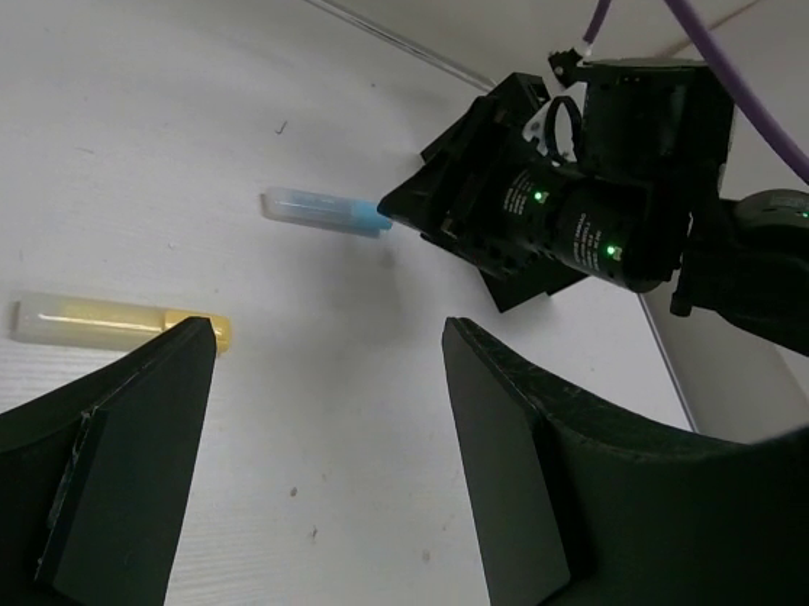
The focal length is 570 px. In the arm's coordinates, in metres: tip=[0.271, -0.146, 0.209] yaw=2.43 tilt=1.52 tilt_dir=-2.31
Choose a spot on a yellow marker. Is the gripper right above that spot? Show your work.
Yellow marker: pixel (52, 319)
Spot straight below the gripper: (109, 488)
Error right in the image ≈ -0.050 m
Error up in the image ≈ 0.077 m
Image right, in the arm's axes = (cos(yaw), sin(yaw)) = (cos(2.43), sin(2.43)) = (-0.757, 0.653)
Image up, in the arm's axes = (-sin(yaw), cos(yaw)) = (-0.653, -0.757)
Move = error right · image right + error up · image up = -0.050 · (-0.757, 0.653) + 0.077 · (-0.653, -0.757) = (-0.012, -0.091) m
New position = tip + move = (0.271, -0.146) + (-0.012, -0.091) = (0.259, -0.237) m
Distance to move = √((-0.012)² + (-0.091)²) = 0.092 m
Lined up (within 0.02 m)? 0.092 ≥ 0.02, so no
